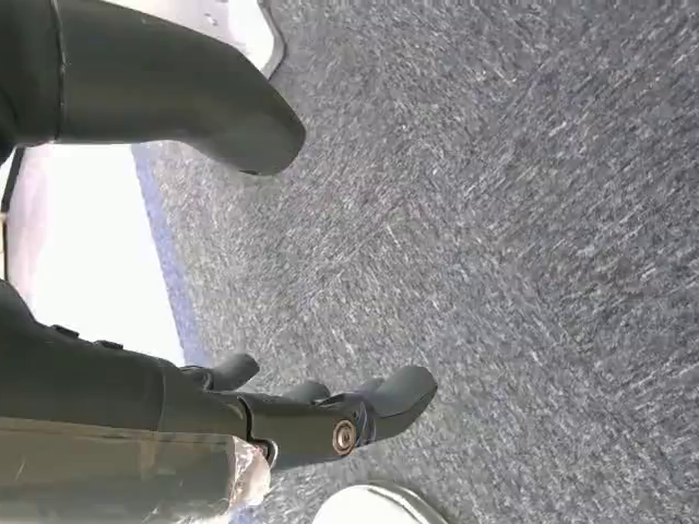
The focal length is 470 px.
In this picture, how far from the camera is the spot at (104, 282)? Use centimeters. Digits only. 176.9
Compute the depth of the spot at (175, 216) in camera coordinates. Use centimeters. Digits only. 138.8
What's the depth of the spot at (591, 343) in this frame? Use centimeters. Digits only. 59.6
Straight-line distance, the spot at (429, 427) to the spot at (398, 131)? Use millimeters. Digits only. 490
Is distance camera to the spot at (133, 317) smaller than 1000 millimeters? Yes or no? No
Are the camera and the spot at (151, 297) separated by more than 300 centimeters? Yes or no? No
